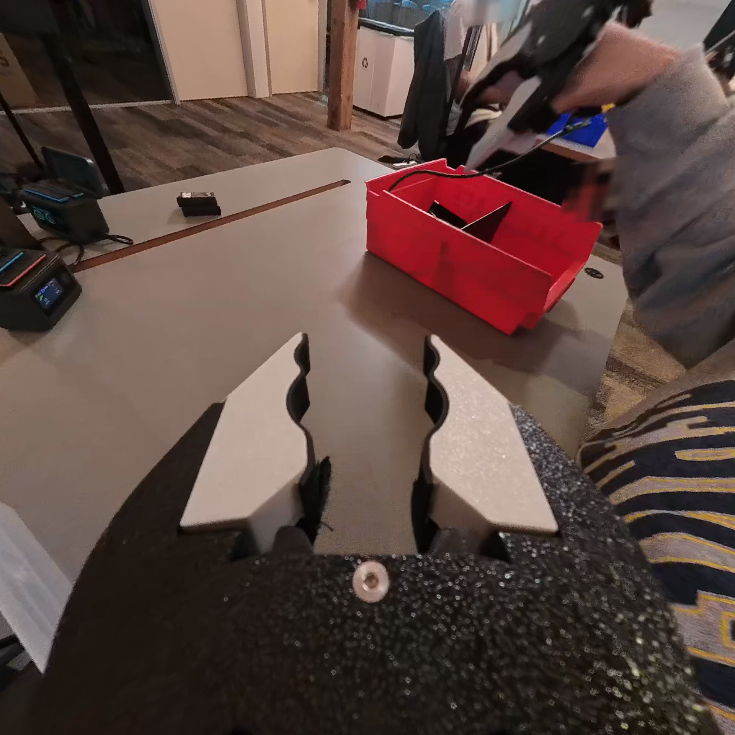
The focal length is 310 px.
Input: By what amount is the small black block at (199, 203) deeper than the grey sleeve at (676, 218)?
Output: 8.1 in
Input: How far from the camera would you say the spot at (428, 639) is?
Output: 1.7 in
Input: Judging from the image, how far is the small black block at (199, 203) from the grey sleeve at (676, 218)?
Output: 23.9 in
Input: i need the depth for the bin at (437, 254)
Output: 16.4 in
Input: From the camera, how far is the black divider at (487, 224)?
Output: 18.6 in
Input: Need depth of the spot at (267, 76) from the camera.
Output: 144.5 in
